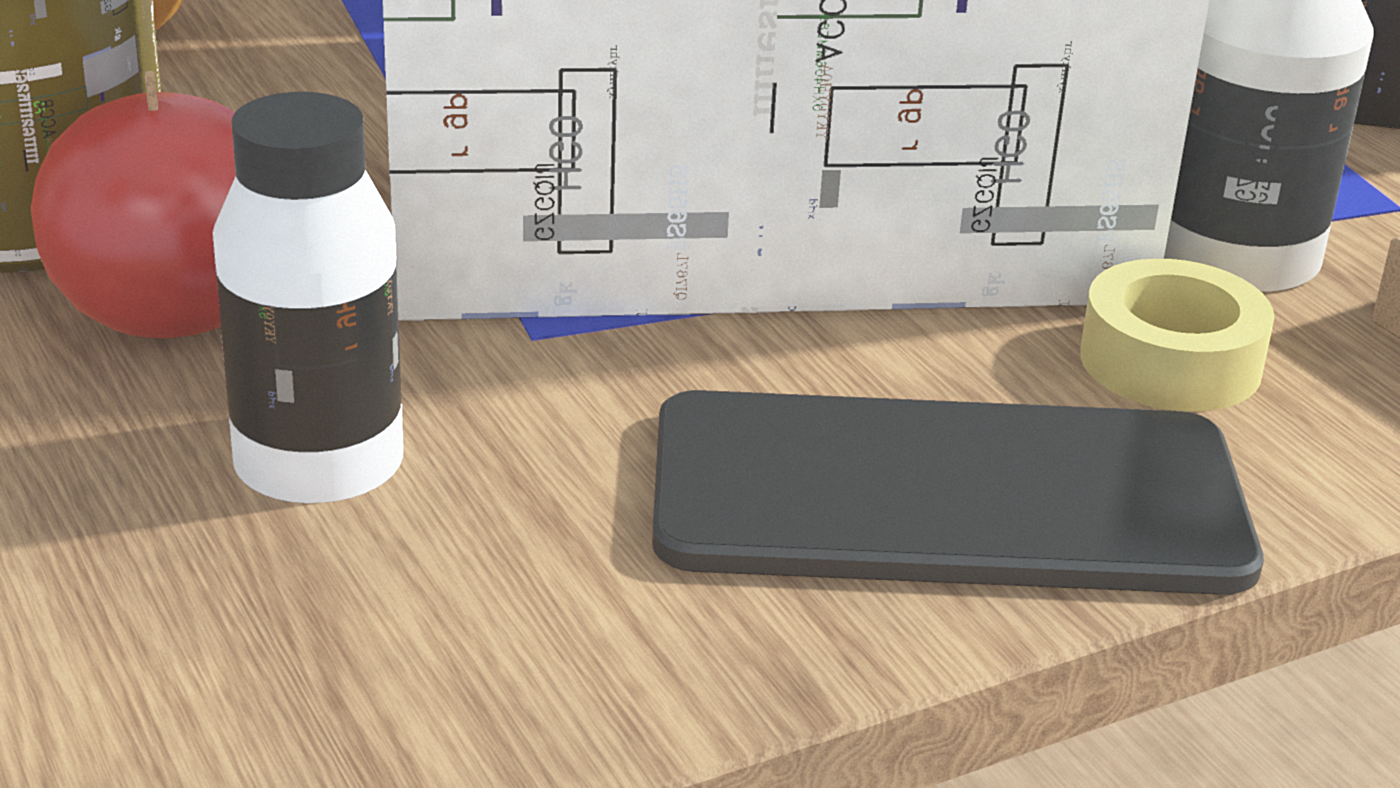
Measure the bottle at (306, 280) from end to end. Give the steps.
True span ≈ 10.0 cm
Endpoints: (297, 92), (317, 502)
Span in the image = √((317 - 297)² + (502 - 92)²) = 410 px
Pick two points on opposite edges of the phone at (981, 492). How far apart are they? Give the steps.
True span ≈ 14.5 cm
Endpoints: (655, 479), (1246, 504)
Span in the image = √((1246 - 655)² + (504 - 479)²) = 592 px
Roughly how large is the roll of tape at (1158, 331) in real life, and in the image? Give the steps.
True span ≈ 4.9 cm
Endpoints: (1085, 318), (1266, 351)
Span in the image = √((1266 - 1085)² + (351 - 318)²) = 184 px
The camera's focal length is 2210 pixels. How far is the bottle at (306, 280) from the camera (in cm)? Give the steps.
Depth = focal length × true span / span in the image = 2210 × 10.0 / 410 = 53.9 cm
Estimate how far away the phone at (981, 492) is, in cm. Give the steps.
Depth = focal length × true span / span in the image = 2210 × 14.5 / 592 = 54.1 cm
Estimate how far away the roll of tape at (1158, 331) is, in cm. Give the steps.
Depth = focal length × true span / span in the image = 2210 × 4.9 / 184 = 58.9 cm
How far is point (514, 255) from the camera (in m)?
0.606
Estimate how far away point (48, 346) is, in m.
0.598
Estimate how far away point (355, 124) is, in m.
0.508
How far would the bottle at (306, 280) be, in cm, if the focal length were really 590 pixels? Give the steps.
Depth = focal length × true span / span in the image = 590 × 10.0 / 410 = 14.4 cm
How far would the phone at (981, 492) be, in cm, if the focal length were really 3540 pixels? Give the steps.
Depth = focal length × true span / span in the image = 3540 × 14.5 / 592 = 86.7 cm
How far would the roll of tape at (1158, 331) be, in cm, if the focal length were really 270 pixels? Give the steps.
Depth = focal length × true span / span in the image = 270 × 4.9 / 184 = 7.2 cm
